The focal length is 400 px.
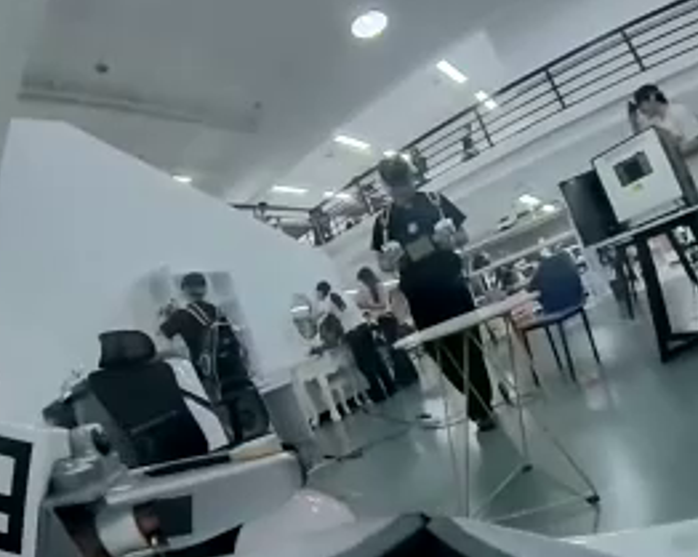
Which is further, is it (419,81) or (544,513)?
(419,81)

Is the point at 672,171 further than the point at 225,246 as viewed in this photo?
No

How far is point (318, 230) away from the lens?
7746 millimetres

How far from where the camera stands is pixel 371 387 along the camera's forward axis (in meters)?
4.262

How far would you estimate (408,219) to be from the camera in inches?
88.60

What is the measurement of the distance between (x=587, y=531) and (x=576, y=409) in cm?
97.5

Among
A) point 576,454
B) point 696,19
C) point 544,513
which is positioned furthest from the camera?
point 696,19

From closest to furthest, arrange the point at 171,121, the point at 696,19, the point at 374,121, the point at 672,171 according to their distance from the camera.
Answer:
the point at 672,171
the point at 696,19
the point at 171,121
the point at 374,121

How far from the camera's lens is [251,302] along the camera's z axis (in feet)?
14.014

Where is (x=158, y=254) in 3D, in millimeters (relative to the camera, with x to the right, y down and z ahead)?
(-1746, -237, 3662)

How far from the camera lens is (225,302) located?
401.7cm

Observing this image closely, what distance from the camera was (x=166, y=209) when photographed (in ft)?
13.055

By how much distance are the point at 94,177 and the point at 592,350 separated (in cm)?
425.9

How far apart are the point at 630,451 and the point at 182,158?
8.119m

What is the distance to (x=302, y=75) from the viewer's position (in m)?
6.525

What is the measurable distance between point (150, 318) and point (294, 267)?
6.804 feet

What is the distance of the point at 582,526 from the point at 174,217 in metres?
4.154

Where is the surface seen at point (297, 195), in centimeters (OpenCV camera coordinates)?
(-110.5, -173.4, 858.4)

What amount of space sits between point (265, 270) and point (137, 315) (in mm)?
1700

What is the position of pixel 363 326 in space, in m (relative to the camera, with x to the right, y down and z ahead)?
(0.148, 0.507, 4.282)

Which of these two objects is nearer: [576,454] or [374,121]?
[576,454]

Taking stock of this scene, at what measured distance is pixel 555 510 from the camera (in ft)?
3.258

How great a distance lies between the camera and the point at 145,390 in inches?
75.05
